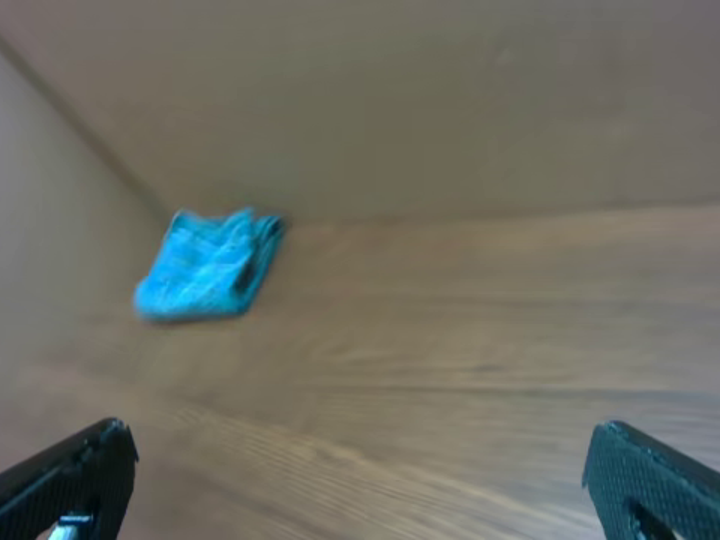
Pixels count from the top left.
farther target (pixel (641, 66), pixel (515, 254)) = pixel (515, 254)
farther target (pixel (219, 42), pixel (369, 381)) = pixel (219, 42)
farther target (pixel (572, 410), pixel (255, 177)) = pixel (255, 177)
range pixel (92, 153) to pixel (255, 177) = 403 mm
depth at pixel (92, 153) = 978 mm
